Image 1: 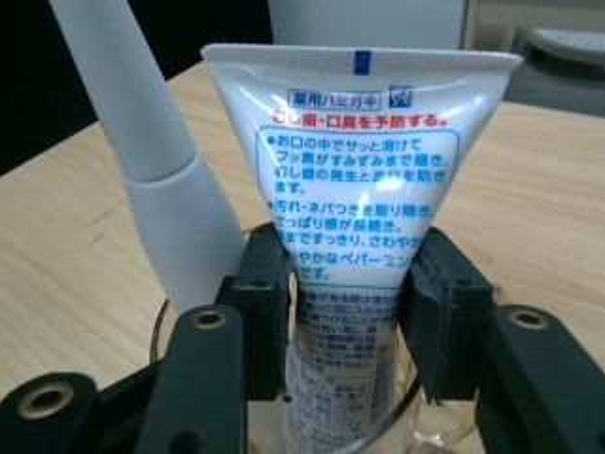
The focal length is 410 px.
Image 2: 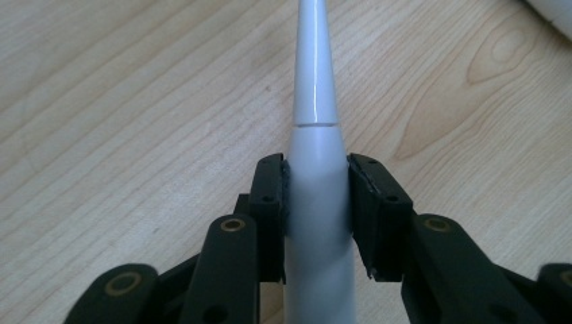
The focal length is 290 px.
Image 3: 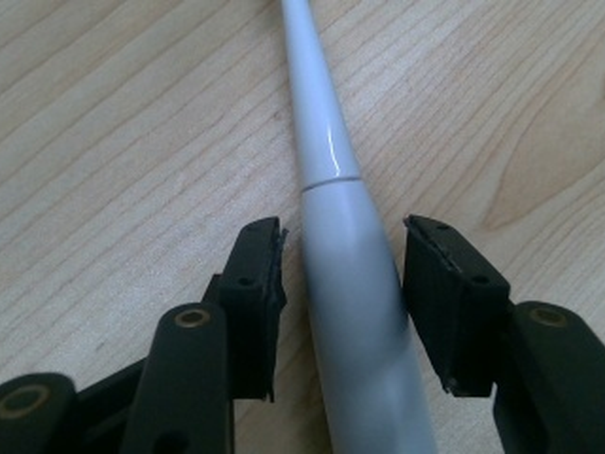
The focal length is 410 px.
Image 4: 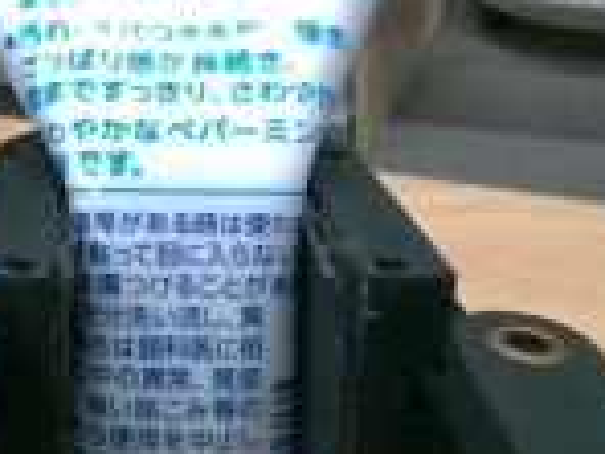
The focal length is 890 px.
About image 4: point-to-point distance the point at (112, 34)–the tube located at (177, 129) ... 1.2cm
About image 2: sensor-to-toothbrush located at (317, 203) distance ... 8.8cm
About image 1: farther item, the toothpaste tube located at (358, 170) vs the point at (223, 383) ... the toothpaste tube located at (358, 170)
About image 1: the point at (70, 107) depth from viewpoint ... 111.1cm
